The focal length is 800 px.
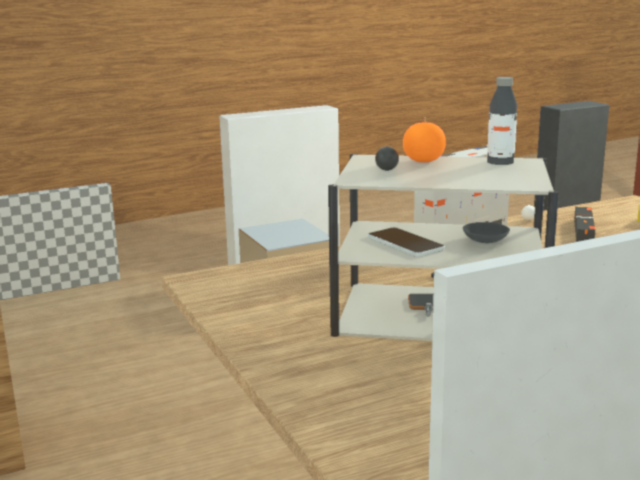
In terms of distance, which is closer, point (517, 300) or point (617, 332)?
point (517, 300)

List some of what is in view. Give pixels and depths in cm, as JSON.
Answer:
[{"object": "bottle", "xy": [502, 124], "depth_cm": 149.4}, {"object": "ball", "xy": [387, 158], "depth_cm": 146.6}]

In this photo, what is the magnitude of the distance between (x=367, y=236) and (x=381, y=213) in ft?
11.048

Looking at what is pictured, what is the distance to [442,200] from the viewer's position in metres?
1.886

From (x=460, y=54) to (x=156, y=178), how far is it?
2.403 meters

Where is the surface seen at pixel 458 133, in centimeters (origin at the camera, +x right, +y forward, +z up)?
(102.8, 597.2, 79.0)

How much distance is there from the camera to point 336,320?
1469mm

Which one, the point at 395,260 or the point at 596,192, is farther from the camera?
the point at 596,192

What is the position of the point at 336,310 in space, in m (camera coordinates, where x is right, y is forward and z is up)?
(0.030, 1.463, -0.128)

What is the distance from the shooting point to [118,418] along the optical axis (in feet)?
8.846

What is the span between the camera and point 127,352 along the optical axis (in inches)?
124.76

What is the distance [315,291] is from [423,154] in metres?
0.382

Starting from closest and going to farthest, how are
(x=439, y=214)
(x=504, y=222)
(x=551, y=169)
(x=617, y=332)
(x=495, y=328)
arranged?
(x=495, y=328), (x=617, y=332), (x=439, y=214), (x=504, y=222), (x=551, y=169)

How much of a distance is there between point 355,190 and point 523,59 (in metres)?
4.865

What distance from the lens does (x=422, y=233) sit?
1.584 m

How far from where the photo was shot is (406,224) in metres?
1.642

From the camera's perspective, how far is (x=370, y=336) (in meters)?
1.475

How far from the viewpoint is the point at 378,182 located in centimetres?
141.1
